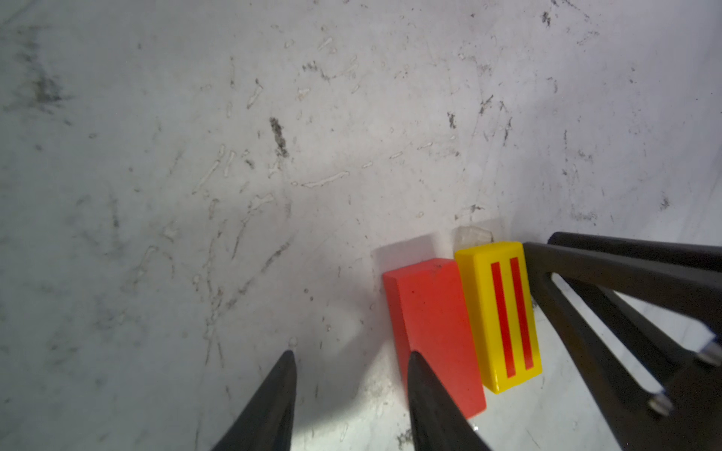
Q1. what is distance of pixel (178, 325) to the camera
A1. The camera is 8.9 centimetres from pixel (178, 325).

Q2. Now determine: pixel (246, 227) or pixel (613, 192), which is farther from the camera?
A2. Probably pixel (613, 192).

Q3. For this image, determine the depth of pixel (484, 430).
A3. Around 12.3 centimetres.

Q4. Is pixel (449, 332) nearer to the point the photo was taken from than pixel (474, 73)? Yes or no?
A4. Yes

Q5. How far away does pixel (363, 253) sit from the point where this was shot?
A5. 11.0 centimetres.

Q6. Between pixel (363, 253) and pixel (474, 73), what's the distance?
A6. Best guess: 10.6 centimetres.

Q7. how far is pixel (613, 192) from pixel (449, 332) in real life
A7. The distance is about 15.0 centimetres.

